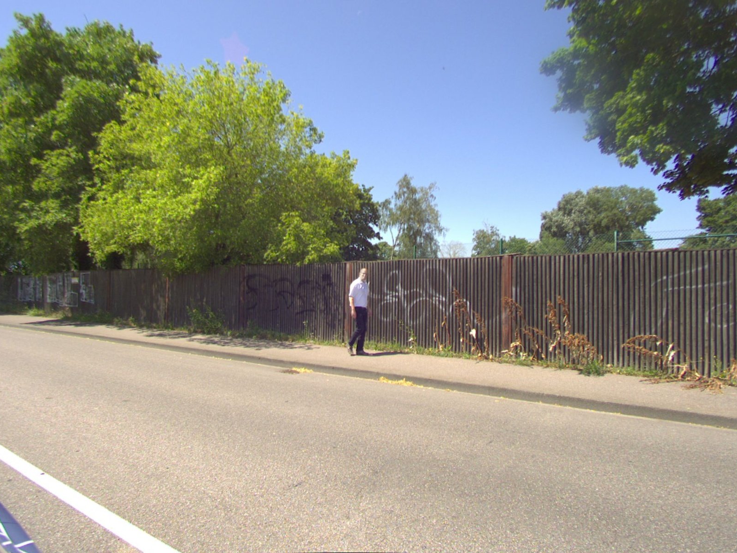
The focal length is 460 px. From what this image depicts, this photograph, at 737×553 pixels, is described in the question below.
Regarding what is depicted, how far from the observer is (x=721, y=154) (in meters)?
13.4

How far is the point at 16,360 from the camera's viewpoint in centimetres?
969

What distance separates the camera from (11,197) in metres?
19.5

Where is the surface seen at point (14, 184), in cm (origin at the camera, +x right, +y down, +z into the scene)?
(-1346, -340, 1699)

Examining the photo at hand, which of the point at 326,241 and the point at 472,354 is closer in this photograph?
the point at 472,354

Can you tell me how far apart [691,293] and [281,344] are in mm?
8637

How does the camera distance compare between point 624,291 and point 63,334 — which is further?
point 63,334

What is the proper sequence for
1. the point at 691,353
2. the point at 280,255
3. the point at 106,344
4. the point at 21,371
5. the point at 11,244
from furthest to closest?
the point at 11,244 → the point at 106,344 → the point at 280,255 → the point at 21,371 → the point at 691,353

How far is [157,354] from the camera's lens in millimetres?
11034

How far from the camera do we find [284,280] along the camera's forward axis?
12.8m

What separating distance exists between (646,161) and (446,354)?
11.5 meters

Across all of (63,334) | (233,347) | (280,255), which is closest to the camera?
(233,347)

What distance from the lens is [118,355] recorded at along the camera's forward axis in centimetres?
1075

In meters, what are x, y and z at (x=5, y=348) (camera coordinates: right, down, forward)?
(-9.55, 1.83, 11.75)

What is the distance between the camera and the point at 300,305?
40.9 ft

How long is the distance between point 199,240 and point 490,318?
823 cm

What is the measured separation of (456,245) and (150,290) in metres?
11.1

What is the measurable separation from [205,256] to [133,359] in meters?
4.94

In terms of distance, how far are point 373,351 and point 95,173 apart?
1524 cm

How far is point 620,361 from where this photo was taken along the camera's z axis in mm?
8200

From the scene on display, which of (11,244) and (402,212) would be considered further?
(402,212)

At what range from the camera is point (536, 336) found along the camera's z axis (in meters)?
8.42

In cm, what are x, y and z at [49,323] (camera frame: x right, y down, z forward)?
(-1316, 187, 1846)
